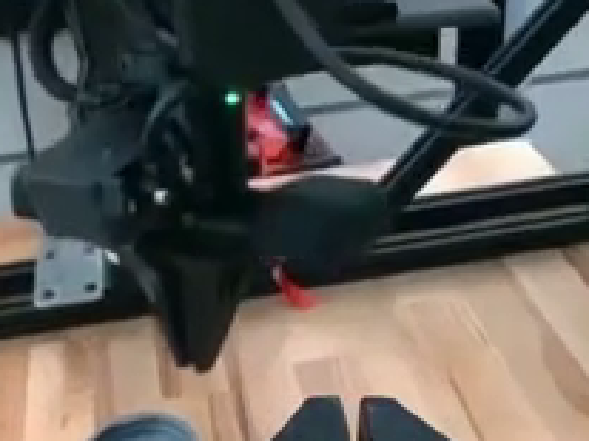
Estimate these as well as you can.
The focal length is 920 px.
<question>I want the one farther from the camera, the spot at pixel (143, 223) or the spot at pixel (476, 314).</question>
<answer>The spot at pixel (476, 314) is more distant.</answer>
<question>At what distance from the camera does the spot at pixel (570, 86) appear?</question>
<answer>Roughly 284.9 centimetres.</answer>
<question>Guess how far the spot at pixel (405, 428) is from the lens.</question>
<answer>It's roughly 9.5 centimetres from the lens.</answer>
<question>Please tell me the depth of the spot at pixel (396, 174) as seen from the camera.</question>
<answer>Somewhere near 65.3 centimetres.</answer>
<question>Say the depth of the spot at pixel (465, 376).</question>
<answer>Approximately 58.4 centimetres.</answer>
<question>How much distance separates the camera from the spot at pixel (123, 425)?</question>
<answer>Roughly 51.5 centimetres.</answer>
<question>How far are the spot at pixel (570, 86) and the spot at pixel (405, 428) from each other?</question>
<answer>~290.5 centimetres</answer>
